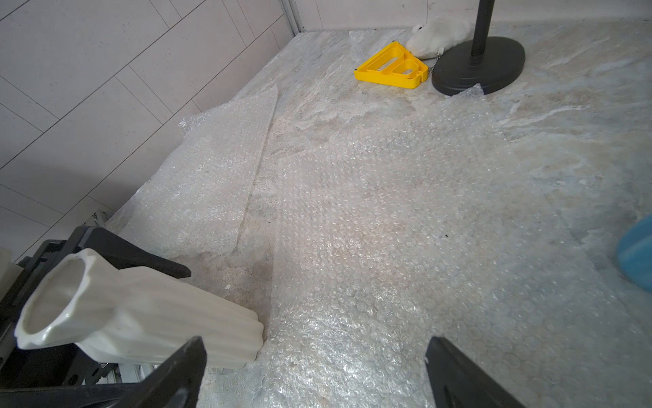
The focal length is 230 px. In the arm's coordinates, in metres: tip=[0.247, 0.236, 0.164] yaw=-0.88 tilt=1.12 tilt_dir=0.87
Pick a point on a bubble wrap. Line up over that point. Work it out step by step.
Bubble wrap: pixel (388, 212)
Spot straight below the gripper: (374, 371)
Offset right in the picture: about 0.039 m
Offset up in the picture: about 0.155 m
Picture right, in the arm's axes = (cos(yaw), sin(yaw)) = (cos(-0.88), sin(-0.88)) = (0.637, -0.771)
Picture up, in the arm's axes = (-sin(yaw), cos(yaw)) = (0.771, 0.637)
Move = offset right * picture right + offset up * picture up = 0.039 * (0.637, -0.771) + 0.155 * (0.771, 0.637) = (0.144, 0.069) m
Target = tip + move = (0.247, 0.236) + (0.144, 0.069) = (0.391, 0.305) m
Distance to move = sqrt(0.144^2 + 0.069^2) = 0.160 m
Already lined up (within 0.02 m)? 0.160 >= 0.02, so no
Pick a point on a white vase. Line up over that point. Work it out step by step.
White vase: pixel (141, 318)
Spot straight below the gripper: (374, 371)
Offset right in the picture: about -0.128 m
Offset up in the picture: about 0.020 m
Picture right, in the arm's axes = (cos(yaw), sin(yaw)) = (cos(-0.88), sin(-0.88)) = (0.637, -0.771)
Picture up, in the arm's axes = (-sin(yaw), cos(yaw)) = (0.771, 0.637)
Move = offset right * picture right + offset up * picture up = -0.128 * (0.637, -0.771) + 0.020 * (0.771, 0.637) = (-0.066, 0.111) m
Target = tip + move = (0.247, 0.236) + (-0.066, 0.111) = (0.181, 0.347) m
Distance to move = sqrt((-0.066)^2 + 0.111^2) = 0.129 m
Already lined up (within 0.02 m)? 0.129 >= 0.02, so no
